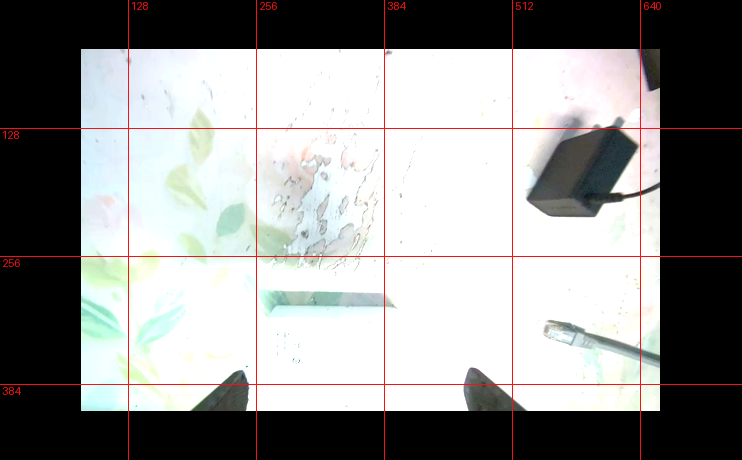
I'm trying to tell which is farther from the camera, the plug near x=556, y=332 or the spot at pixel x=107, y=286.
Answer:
The plug near x=556, y=332
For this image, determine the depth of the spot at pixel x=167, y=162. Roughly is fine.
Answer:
14 centimetres
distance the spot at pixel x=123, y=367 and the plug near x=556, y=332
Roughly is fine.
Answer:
35 centimetres
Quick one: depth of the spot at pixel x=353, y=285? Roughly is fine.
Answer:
17 centimetres
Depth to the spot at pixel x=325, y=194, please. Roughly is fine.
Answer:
16 centimetres
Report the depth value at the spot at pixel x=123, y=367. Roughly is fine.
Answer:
14 centimetres
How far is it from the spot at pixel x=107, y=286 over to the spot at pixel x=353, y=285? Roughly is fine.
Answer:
18 centimetres
